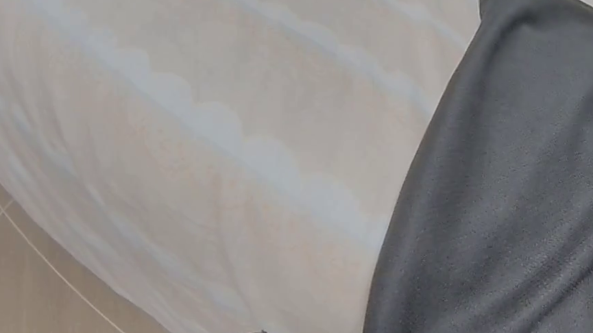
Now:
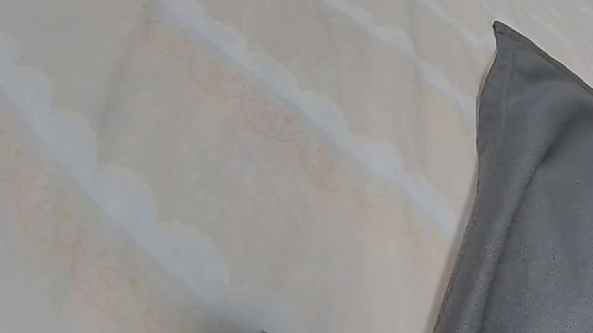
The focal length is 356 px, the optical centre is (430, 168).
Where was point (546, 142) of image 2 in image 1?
[533, 17]
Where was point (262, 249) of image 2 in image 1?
[355, 38]
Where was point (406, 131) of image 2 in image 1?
[431, 4]
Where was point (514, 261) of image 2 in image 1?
[511, 65]
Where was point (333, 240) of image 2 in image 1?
[394, 40]
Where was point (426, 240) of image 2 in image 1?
[450, 49]
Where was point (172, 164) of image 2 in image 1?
[299, 5]
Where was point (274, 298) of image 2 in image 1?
[364, 56]
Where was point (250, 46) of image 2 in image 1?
out of view
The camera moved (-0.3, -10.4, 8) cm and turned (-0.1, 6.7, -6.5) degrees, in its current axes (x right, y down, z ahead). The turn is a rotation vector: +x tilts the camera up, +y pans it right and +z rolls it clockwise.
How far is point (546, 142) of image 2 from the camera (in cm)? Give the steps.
Match in image 1: (533, 17)
Lens distortion: too large to triangulate
Depth by eye ≈ 21.2 cm
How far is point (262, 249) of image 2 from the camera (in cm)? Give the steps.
Match in image 1: (355, 38)
Lens distortion: too large to triangulate
Depth by eye ≈ 10.4 cm
